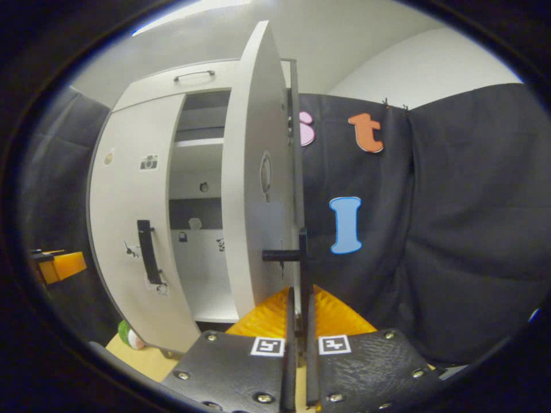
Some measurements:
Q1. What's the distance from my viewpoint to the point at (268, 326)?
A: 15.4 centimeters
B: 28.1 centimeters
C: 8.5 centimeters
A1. C: 8.5 centimeters

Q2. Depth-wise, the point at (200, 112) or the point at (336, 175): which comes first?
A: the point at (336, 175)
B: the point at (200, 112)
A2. B: the point at (200, 112)

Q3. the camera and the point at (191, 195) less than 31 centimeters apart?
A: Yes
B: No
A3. B: No

